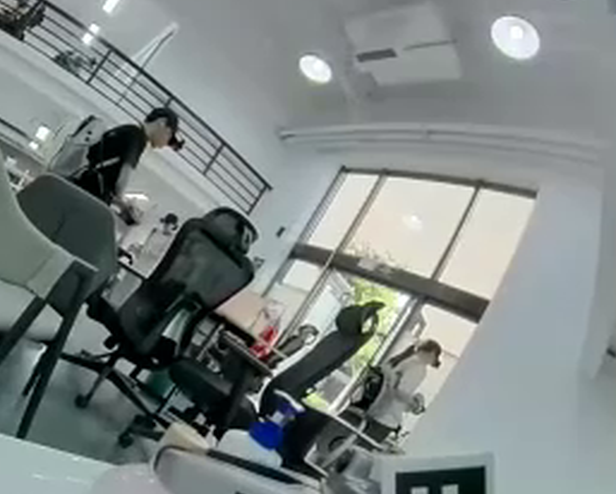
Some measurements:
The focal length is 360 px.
- At what distance from the camera does the point at (197, 233) appear, in metres?
= 1.54
- Work out which of the point at (468, 291) and the point at (319, 236) is closer to the camera.
= point at (468, 291)
- When you look at this picture and think about how far things are from the camera, which would you say is nearer, the point at (358, 332) or the point at (360, 262)?
= point at (358, 332)
- Farther one, the point at (432, 408) or the point at (279, 274)?
= point at (279, 274)
- I'd like to know the distance between the point at (432, 408) and the point at (279, 274). Measure in metres.
= 3.47
- From the point at (319, 236), how far is the point at (360, 262), in metres?
= 1.01
